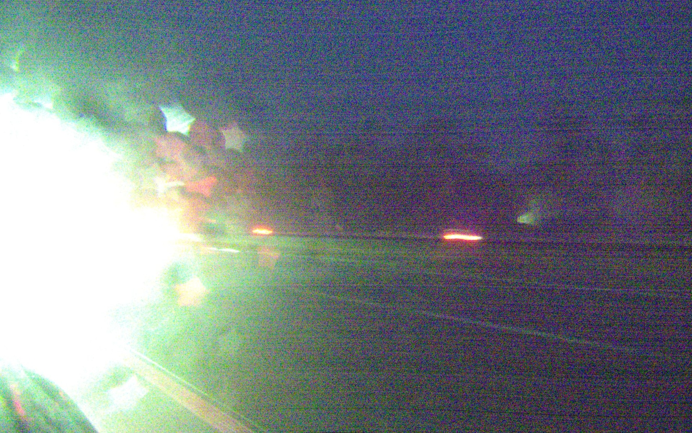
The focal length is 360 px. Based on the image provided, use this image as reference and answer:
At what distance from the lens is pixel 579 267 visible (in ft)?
27.5

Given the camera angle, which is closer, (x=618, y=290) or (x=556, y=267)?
(x=618, y=290)

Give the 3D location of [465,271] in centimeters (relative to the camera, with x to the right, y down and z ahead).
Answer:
(342, 149, 985)

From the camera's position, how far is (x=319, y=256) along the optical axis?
1373 cm

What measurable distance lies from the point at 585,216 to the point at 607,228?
111 inches

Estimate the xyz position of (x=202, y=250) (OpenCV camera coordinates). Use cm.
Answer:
(-747, 183, 1944)

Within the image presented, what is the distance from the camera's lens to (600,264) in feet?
26.8

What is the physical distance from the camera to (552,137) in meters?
45.6

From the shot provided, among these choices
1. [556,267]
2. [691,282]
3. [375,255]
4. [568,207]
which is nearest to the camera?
[691,282]

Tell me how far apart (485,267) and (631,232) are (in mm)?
35367

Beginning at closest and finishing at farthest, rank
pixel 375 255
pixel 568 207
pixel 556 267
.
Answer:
pixel 556 267 < pixel 375 255 < pixel 568 207

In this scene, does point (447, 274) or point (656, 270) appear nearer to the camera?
point (656, 270)

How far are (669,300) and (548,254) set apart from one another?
2.60 m

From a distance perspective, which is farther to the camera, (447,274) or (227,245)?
(227,245)

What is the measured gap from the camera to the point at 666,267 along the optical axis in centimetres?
743

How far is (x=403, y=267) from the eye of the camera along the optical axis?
11.2m

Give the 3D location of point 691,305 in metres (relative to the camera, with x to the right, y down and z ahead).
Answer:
(5.73, 1.42, 5.87)

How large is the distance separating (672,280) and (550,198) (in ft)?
141

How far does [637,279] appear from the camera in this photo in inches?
299

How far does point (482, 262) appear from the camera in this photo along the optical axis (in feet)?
32.0

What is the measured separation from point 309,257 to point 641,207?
38.8m

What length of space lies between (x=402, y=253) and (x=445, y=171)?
43.7m

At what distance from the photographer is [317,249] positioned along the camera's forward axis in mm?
14064
